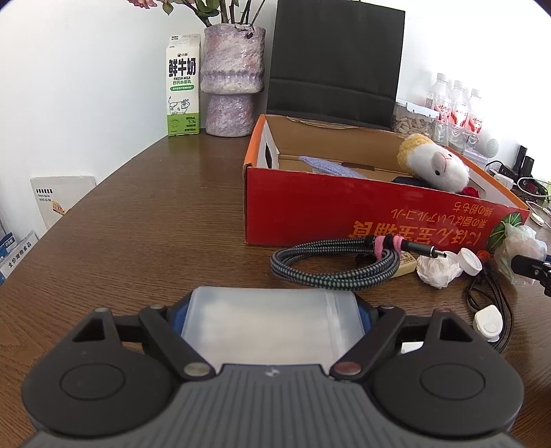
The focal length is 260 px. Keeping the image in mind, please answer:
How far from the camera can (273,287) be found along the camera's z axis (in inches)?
7.30

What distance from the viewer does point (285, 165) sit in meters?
0.376

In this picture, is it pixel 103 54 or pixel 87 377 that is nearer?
pixel 87 377

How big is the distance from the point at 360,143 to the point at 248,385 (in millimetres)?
403

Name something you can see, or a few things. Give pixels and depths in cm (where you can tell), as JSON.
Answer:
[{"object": "vase", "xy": [234, 79], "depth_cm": 42.7}, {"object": "braided cable", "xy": [331, 269]}, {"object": "box", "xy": [310, 214], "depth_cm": 20.1}, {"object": "milk carton", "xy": [183, 83], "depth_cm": 45.3}, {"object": "thin black cable", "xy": [489, 296]}]

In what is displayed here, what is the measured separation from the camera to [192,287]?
179 mm

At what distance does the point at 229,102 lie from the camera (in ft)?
1.528

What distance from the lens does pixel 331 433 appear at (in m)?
0.037

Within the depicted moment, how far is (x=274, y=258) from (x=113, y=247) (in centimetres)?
15.2

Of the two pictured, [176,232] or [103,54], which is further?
[103,54]

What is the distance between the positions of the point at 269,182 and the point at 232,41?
0.383m

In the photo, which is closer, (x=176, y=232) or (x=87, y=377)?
(x=87, y=377)

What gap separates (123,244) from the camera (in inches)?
8.23

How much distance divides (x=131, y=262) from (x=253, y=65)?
0.427 m

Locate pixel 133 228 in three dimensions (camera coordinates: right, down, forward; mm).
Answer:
(-140, -2, 230)

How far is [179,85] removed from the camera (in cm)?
45.5

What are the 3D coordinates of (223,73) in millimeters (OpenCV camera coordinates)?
(-96, -299, 416)

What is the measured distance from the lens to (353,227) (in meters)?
0.207
